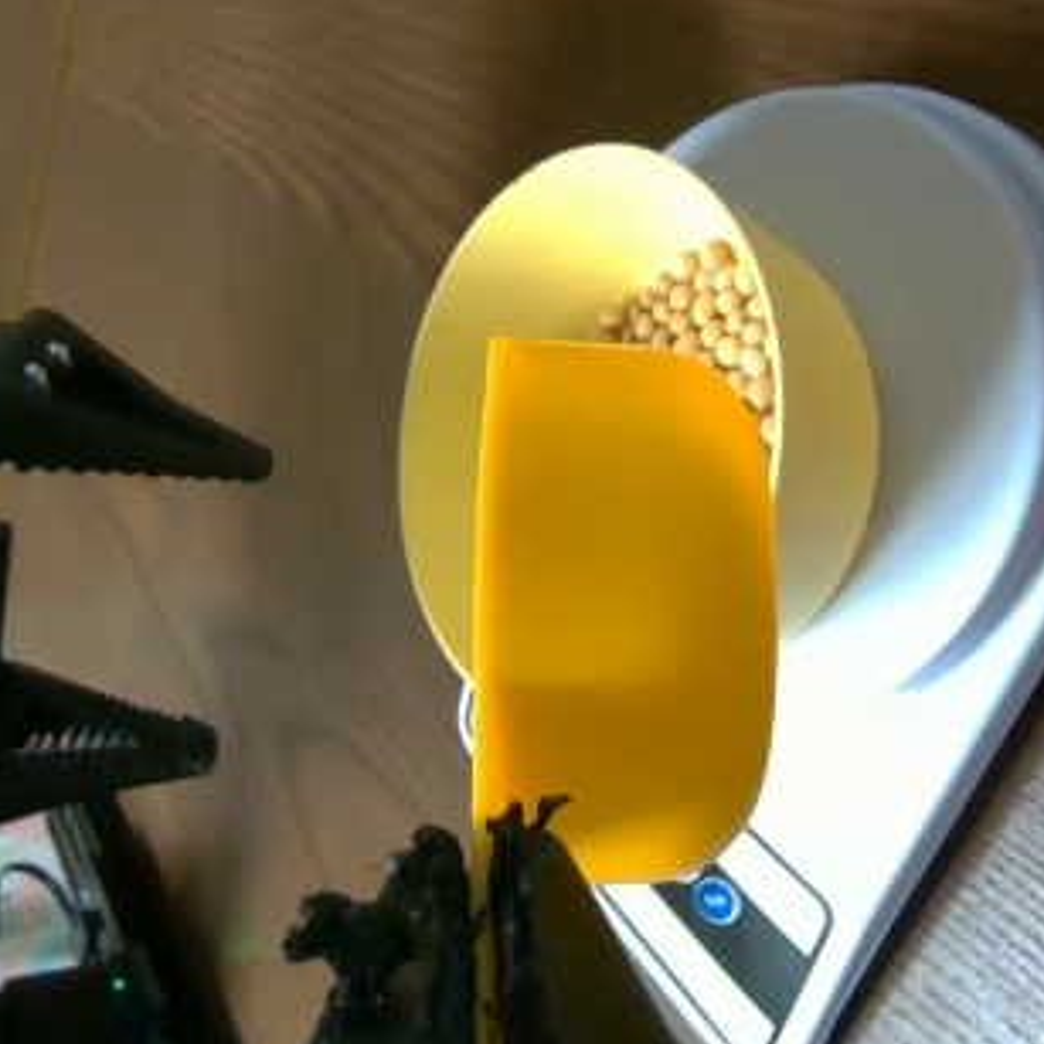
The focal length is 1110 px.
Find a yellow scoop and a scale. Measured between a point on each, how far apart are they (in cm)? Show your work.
Yellow scoop: pixel (620, 511), depth: about 11.6 cm
Scale: pixel (940, 219), depth: about 20.9 cm
Gap across the image: about 9.5 cm
Depth gap = 20.9 - 11.6 = 9.3 cm
Straight-line distance = sqrt(gap across the image^2 + depth gap^2) = sqrt(9.5^2 + 9.3^2) = 13.3 cm
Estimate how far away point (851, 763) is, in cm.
23.7
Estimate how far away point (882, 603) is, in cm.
21.8
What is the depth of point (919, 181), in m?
0.213
